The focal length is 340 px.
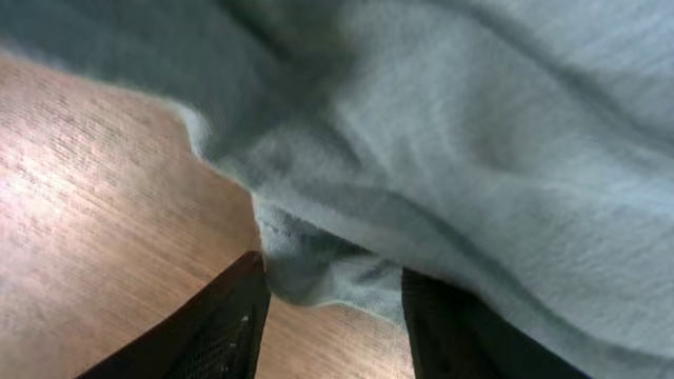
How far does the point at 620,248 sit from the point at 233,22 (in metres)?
0.115

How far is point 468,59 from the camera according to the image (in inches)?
3.20

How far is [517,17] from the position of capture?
0.078 m

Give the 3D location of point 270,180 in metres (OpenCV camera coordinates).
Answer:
(-0.017, -0.002, 0.091)

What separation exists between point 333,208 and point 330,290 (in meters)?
0.024

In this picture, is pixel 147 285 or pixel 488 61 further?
pixel 147 285

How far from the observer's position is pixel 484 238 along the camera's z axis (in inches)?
3.60

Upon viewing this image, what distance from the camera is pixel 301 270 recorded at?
0.321ft

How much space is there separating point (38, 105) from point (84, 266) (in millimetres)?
50

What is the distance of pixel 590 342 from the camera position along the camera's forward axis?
95mm

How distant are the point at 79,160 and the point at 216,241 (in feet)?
0.153

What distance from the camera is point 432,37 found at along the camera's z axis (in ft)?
0.263

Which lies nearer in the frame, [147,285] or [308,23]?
[308,23]

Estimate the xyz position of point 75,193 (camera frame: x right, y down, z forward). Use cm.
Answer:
(-7.8, 0.1, 10.2)

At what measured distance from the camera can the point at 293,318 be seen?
0.342 feet

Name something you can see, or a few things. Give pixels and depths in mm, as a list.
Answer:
- blue-grey cloth (421, 138): 86 mm

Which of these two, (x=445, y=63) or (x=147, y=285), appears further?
(x=147, y=285)

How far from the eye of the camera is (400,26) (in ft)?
0.262
